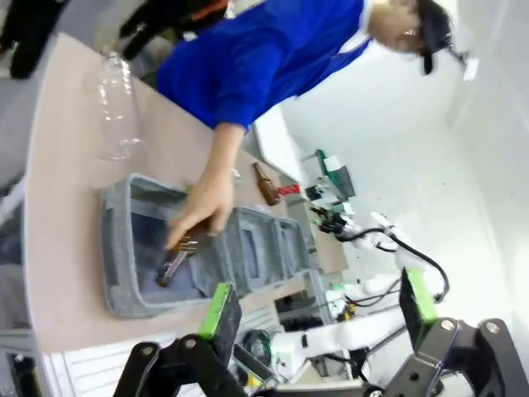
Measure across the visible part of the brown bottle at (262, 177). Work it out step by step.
Real size ≈ 18.9 cm
Edges: (255, 163), (276, 205)
Size in pixels = sqrt((276 - 255)^2 + (205 - 163)^2) = 47 px
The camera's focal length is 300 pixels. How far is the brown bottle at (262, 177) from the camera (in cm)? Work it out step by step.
Depth = focal length * real size / size in pixels = 300 * 18.9 / 47 = 120.6 cm
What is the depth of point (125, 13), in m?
1.96
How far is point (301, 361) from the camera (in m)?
1.07
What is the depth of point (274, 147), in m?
1.63
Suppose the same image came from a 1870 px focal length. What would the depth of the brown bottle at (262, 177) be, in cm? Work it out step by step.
Depth = focal length * real size / size in pixels = 1870 * 18.9 / 47 = 752.0 cm
